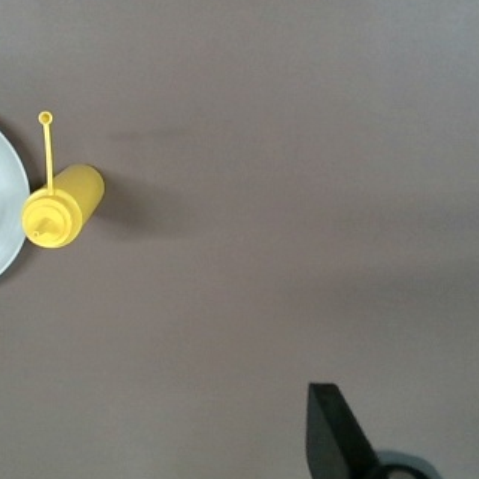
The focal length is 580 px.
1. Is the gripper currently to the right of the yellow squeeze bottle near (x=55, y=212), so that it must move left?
yes
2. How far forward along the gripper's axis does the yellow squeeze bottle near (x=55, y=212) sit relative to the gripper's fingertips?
Around 270 mm to go.
